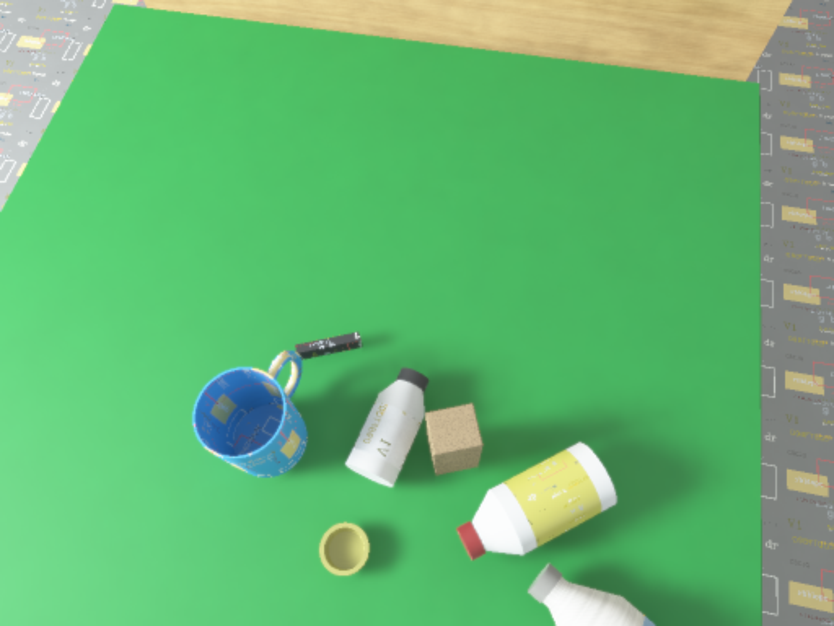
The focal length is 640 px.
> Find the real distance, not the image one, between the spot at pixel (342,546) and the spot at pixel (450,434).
0.157 metres.
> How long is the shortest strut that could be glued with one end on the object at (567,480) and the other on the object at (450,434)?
0.027 metres.
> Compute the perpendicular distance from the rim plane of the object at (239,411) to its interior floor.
0.101 metres.
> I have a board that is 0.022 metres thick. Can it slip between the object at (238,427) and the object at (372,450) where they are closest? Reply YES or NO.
YES.
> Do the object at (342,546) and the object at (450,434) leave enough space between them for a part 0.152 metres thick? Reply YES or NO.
NO.
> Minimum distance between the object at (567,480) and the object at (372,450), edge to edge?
0.068 metres.
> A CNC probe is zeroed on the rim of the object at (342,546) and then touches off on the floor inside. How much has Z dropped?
0.015 metres.
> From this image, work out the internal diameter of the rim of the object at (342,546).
0.036 metres.
